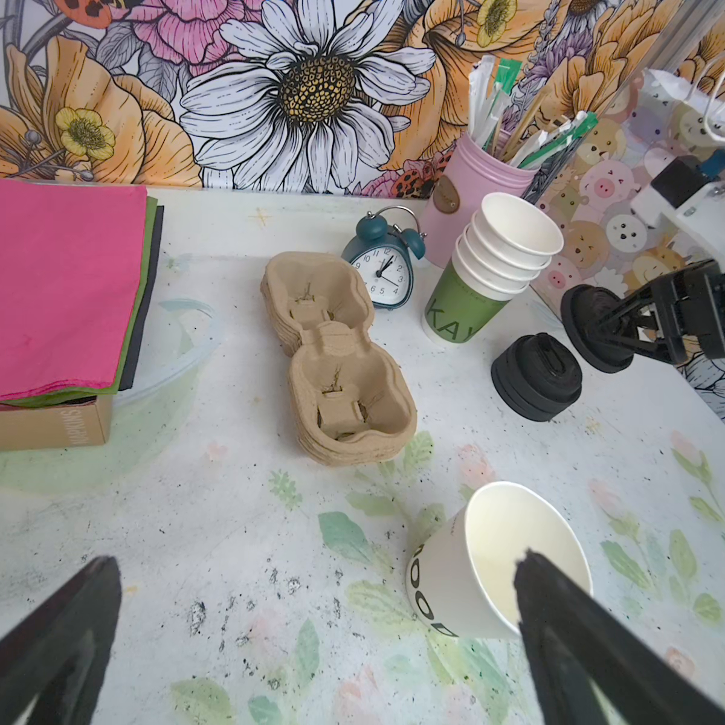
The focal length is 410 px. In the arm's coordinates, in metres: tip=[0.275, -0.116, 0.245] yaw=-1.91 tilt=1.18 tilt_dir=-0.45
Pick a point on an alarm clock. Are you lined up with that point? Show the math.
Alarm clock: at (380, 250)
Where the gripper would land, going straight down: (221, 671)
Error right in the picture ≈ 0.119 m
Error up in the picture ≈ 0.356 m
Picture right, in the arm's axes = (cos(yaw), sin(yaw)) = (cos(-1.91), sin(-1.91)) = (-0.333, -0.943)
Picture up, in the arm's axes = (-sin(yaw), cos(yaw)) = (0.943, -0.333)
Move = error right × picture right + error up × picture up = 0.119 × (-0.333, -0.943) + 0.356 × (0.943, -0.333) = (0.296, -0.231) m
Goal = tip + move = (0.275, -0.116) + (0.296, -0.231) = (0.571, -0.347) m
Length of the move = √(0.296² + (-0.231)²) = 0.375 m
Lined up (within 0.02 m)? 0.375 ≥ 0.02, so no
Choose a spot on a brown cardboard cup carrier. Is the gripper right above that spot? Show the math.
Brown cardboard cup carrier: at (353, 401)
Where the gripper would land, going straight down: (221, 671)
Error right in the picture ≈ 0.093 m
Error up in the picture ≈ 0.194 m
Picture right, in the arm's axes = (cos(yaw), sin(yaw)) = (cos(-1.91), sin(-1.91)) = (-0.333, -0.943)
Picture up, in the arm's axes = (-sin(yaw), cos(yaw)) = (0.943, -0.333)
Move = error right × picture right + error up × picture up = 0.093 × (-0.333, -0.943) + 0.194 × (0.943, -0.333) = (0.152, -0.152) m
Goal = tip + move = (0.275, -0.116) + (0.152, -0.152) = (0.427, -0.268) m
Length of the move = √(0.152² + (-0.152)²) = 0.215 m
Lined up (within 0.02 m)? 0.215 ≥ 0.02, so no
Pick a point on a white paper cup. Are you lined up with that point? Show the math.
White paper cup: at (518, 230)
Where the gripper would land, going straight down: (221, 671)
Error right in the picture ≈ 0.220 m
Error up in the picture ≈ 0.310 m
Picture right, in the arm's axes = (cos(yaw), sin(yaw)) = (cos(-1.91), sin(-1.91)) = (-0.333, -0.943)
Picture up, in the arm's axes = (-sin(yaw), cos(yaw)) = (0.943, -0.333)
Move = error right × picture right + error up × picture up = 0.220 × (-0.333, -0.943) + 0.310 × (0.943, -0.333) = (0.219, -0.311) m
Goal = tip + move = (0.275, -0.116) + (0.219, -0.311) = (0.494, -0.427) m
Length of the move = √(0.219² + (-0.311)²) = 0.380 m
Lined up (within 0.02 m)? 0.380 ≥ 0.02, so no
